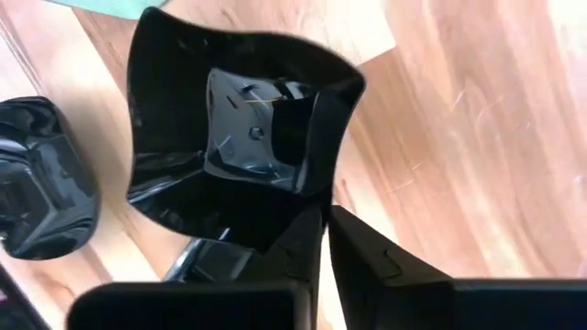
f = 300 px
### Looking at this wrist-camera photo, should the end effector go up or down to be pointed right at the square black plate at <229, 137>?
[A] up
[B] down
A

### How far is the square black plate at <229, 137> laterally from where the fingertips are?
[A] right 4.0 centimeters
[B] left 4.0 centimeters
B

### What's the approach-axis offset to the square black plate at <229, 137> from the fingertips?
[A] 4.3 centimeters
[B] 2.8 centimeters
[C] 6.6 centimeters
B

